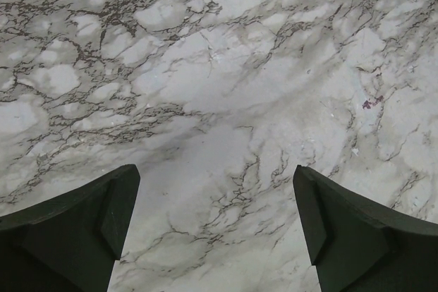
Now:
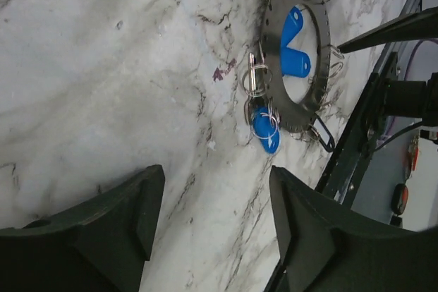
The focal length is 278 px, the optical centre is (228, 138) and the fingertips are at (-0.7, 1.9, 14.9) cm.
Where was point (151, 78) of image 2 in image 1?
[320, 100]
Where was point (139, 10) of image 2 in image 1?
[320, 64]
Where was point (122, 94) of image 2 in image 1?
[303, 105]
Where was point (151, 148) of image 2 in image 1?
[313, 140]
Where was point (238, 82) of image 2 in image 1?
[383, 112]
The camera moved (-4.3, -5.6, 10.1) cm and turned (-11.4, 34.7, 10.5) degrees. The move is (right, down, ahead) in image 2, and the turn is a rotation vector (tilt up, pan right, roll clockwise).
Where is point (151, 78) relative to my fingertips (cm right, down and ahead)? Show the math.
Match in image 1: (320, 100)
Lens distortion: small
Without the rotation = (320, 100) rotated by (11.4, -34.7, -10.5) degrees = (132, 39)
Disparity in y = 39 − 78 = -39 px
Pixels from centre = 39 − 138 = -99 px
Depth = (focal length × move down − pixels from centre × move ahead) ÷ disparity = (278 × (-5.6) − (-99) × 10.1) ÷ (-39) = (-1556.8 − (-999.9)) ÷ (-39) = -556.9 ÷ (-39) = 14.3 cm
Right of the camera = (x − centre x) × depth ÷ focal length = (151 − 228) × 14.3 ÷ 278 = -4.0 cm
Down from the camera = (y − centre y) × depth ÷ focal length = (78 − 138) × 14.3 ÷ 278 = -3.1 cm
From the fingertips = (right, down, depth) − fingertips = (-4.0, -3.1, 14.3) − (-0.7, 1.9, 14.9) = (-3.3, -5.0, -0.6) cm
Between the fingers? no
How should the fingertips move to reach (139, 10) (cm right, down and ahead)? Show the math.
Match in image 1: (320, 64)
Lens distortion: small, but the shift is too small to rely on once the turn is undone
Depth ≈ 13.3 cm
Right of the camera = (x − centre x) × depth ÷ focal length = (139 − 228) × 13.3 ÷ 278 = -4.3 cm
Down from the camera = (y − centre y) × depth ÷ focal length = (10 − 138) × 13.3 ÷ 278 = -6.1 cm
From the fingertips = (right, down, depth) − fingertips = (-4.3, -6.1, 13.3) − (-0.7, 1.9, 14.9) = (-3.6, -8.0, -1.6) cm
Between the fingers? no
